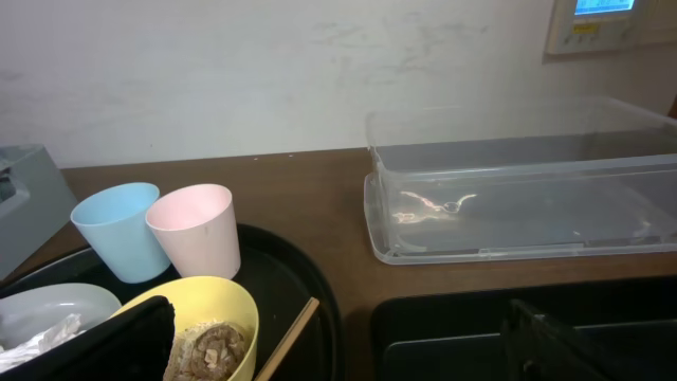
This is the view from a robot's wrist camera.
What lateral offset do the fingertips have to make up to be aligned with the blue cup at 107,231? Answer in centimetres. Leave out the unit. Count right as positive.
-20.6
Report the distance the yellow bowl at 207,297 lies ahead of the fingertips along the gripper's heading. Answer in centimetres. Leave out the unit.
14.8
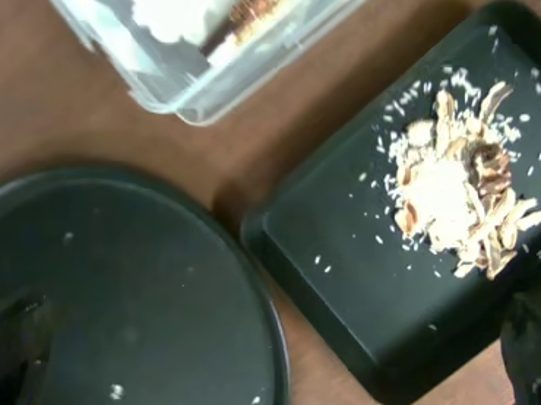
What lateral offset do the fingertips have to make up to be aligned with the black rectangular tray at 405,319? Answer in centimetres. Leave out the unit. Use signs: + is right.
+10.5
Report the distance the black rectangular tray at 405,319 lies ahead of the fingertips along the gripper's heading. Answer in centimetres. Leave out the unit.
21.6
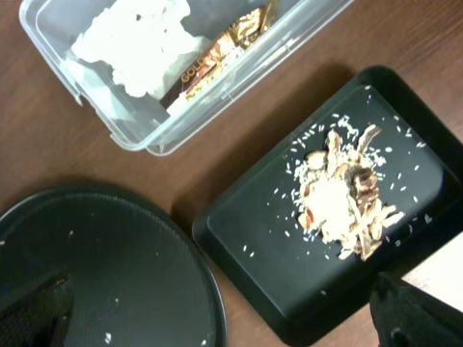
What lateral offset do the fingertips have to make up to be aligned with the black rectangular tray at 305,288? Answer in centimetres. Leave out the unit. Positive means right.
+9.9
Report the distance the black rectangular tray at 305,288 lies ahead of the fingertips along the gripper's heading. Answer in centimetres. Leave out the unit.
20.7
